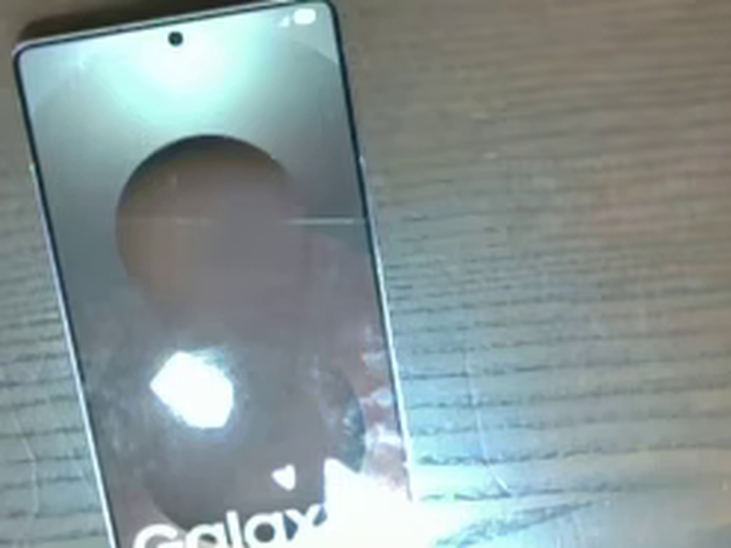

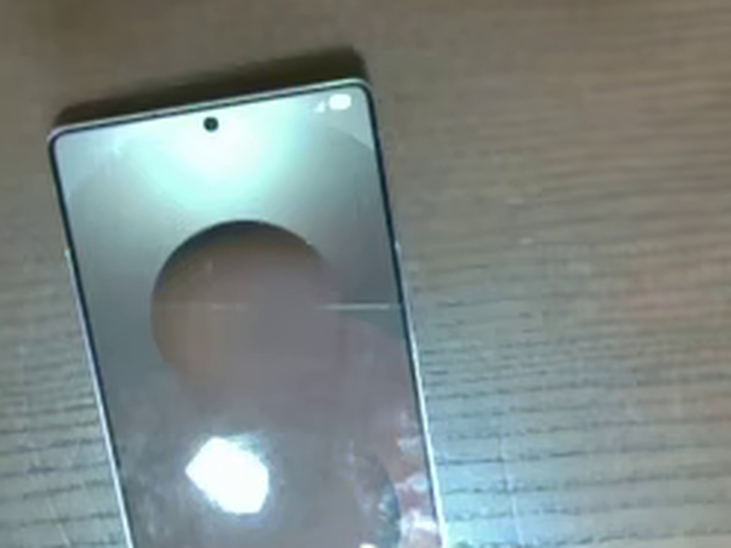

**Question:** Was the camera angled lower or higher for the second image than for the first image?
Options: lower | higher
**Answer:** higher

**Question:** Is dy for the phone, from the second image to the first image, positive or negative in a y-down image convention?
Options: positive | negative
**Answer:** negative

